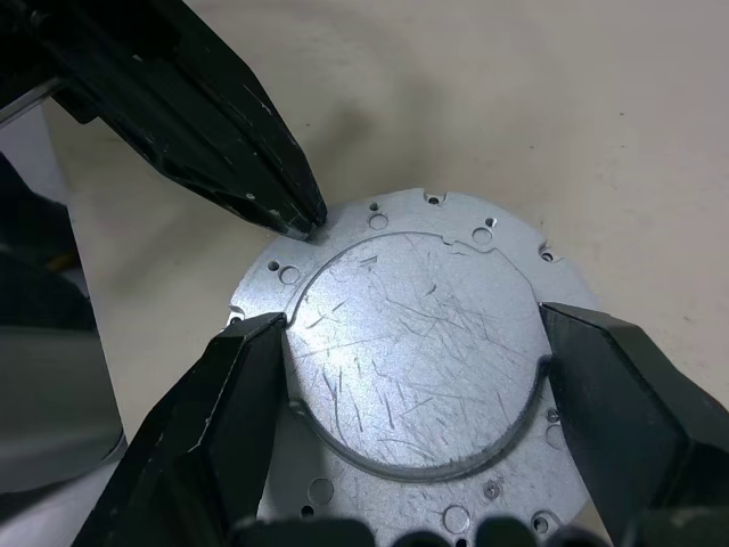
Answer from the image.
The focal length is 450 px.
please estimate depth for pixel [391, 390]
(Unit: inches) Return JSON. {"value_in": 3.6}
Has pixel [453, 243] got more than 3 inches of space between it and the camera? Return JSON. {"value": true}
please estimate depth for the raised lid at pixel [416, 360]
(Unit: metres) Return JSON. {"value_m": 0.093}
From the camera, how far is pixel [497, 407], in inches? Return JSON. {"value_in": 3.5}
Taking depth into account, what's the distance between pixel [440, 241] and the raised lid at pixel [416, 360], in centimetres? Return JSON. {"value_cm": 2.9}
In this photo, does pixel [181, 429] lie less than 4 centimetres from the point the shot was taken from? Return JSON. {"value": false}
